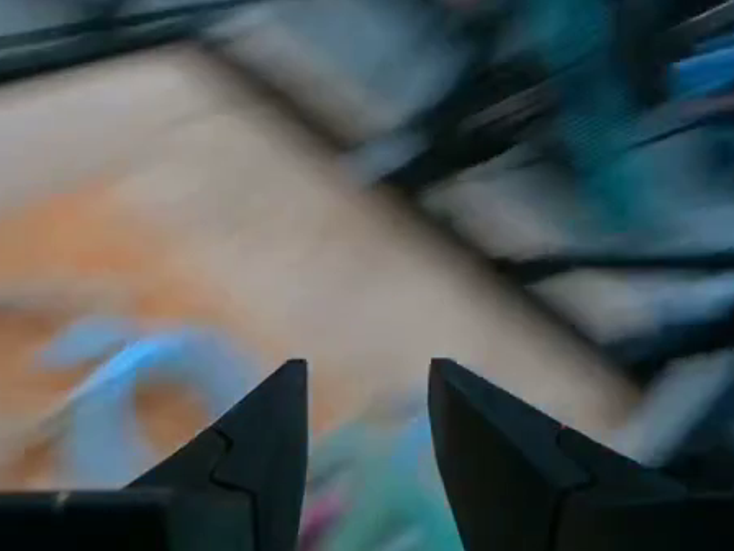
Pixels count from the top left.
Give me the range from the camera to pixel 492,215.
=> I'd estimate 72.0 centimetres.
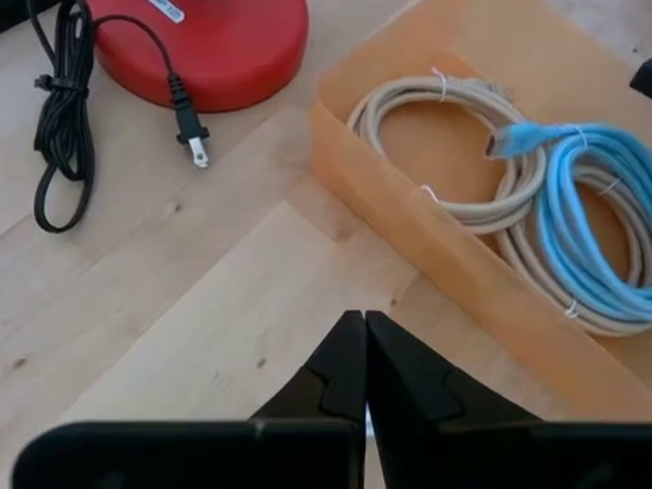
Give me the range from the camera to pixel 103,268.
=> I'd estimate 23.3 centimetres.
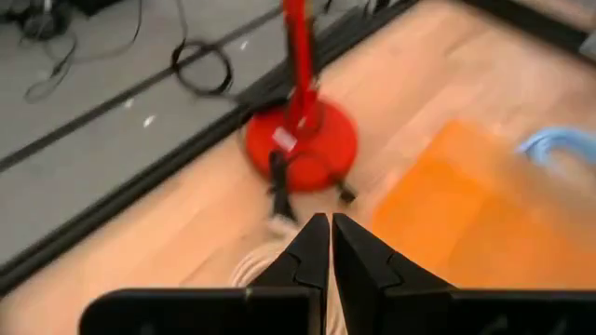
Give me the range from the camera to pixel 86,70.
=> I'd estimate 156.0 centimetres.
